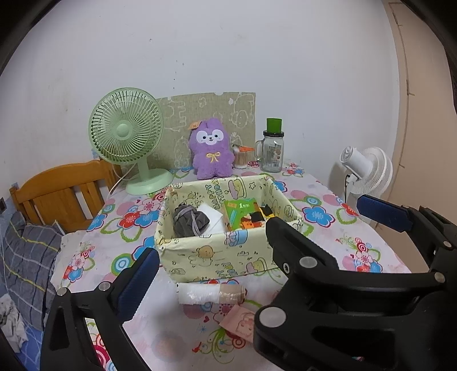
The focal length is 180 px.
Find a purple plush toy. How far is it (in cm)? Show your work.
Location: (208, 142)
Edges: (193, 152), (229, 145)
Apparent span = sqrt((229 - 193)^2 + (152 - 145)^2) = 37 px
Actual span ≈ 12.2 cm
Distance from the camera = focal length * actual span / apparent span = 180 * 12.2 / 37 = 59.4 cm
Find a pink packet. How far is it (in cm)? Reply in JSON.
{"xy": [238, 321], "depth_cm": 18.7}
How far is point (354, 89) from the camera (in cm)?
61.1
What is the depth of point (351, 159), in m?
0.62
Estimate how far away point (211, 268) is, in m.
0.23
